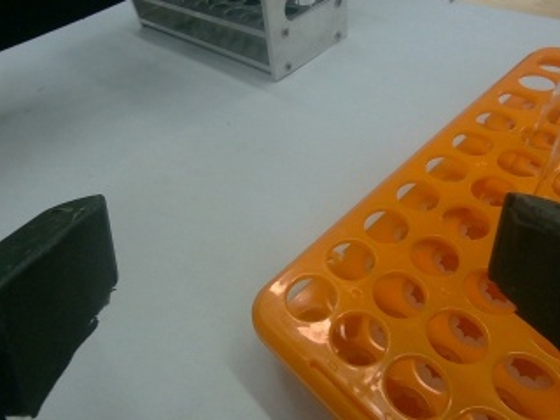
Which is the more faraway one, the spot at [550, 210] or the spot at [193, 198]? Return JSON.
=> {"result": "spot at [193, 198]"}
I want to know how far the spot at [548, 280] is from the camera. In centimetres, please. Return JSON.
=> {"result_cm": 7.2}
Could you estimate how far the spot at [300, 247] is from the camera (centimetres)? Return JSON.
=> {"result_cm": 21.7}
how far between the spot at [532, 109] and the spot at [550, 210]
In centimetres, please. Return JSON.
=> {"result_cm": 15.3}
